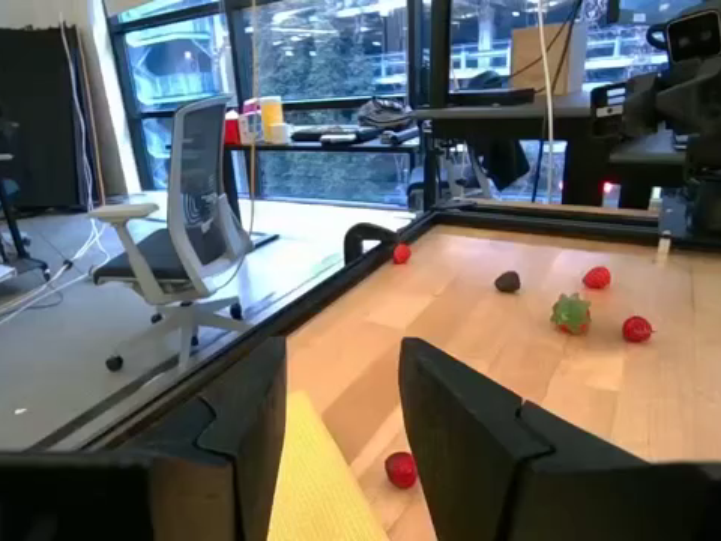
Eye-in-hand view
> To place the red fruit @ x=398, y=465 at the tan board @ x=673, y=397, which direction across the image would it travel, left or right?
Right
> Moving the red berry @ x=636, y=329 horizontally to reach the red fruit @ x=398, y=465: right or left?
Left
